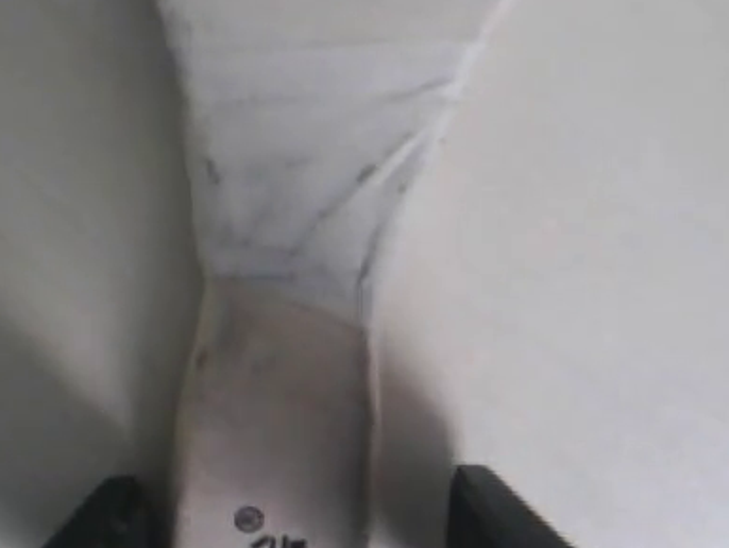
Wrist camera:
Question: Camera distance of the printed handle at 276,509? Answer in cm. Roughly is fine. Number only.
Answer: 11

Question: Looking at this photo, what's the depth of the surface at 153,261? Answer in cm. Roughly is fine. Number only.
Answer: 11

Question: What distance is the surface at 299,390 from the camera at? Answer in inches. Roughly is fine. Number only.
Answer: 4

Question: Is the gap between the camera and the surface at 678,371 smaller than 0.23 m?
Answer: Yes.

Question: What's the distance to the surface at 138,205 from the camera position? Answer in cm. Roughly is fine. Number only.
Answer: 11

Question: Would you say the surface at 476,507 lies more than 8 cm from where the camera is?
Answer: Yes.

